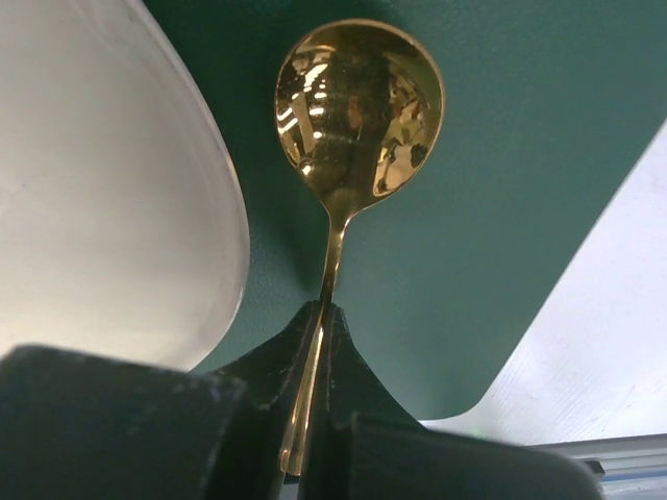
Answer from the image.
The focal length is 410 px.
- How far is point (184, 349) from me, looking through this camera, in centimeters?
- 13.7cm
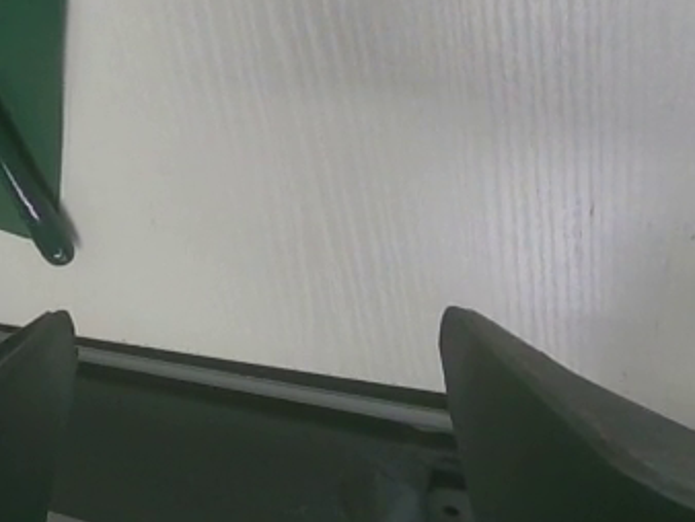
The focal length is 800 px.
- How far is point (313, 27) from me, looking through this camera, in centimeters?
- 21.9cm
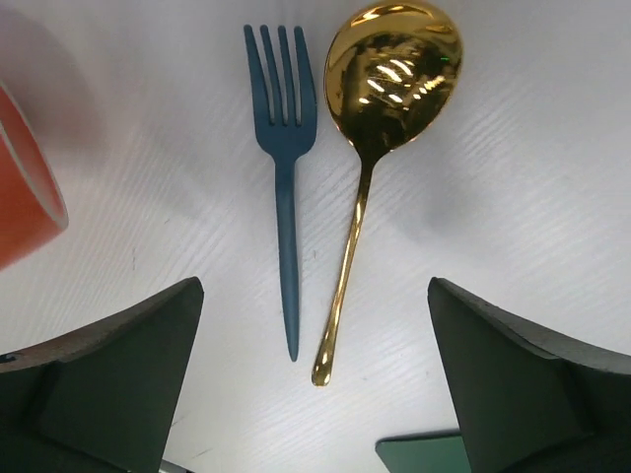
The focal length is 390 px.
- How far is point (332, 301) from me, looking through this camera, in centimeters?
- 19.2cm
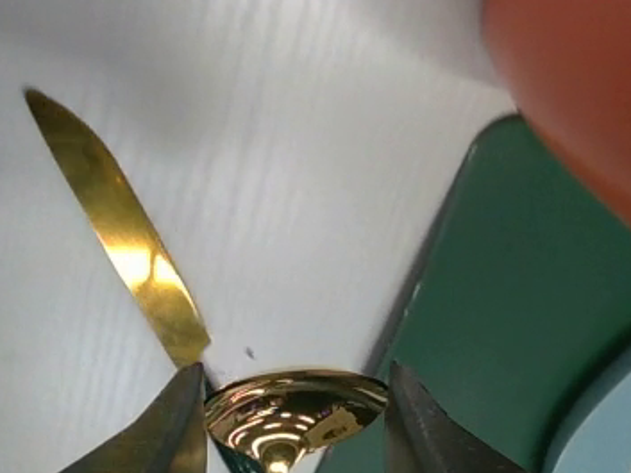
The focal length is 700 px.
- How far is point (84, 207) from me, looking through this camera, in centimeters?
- 20.4cm
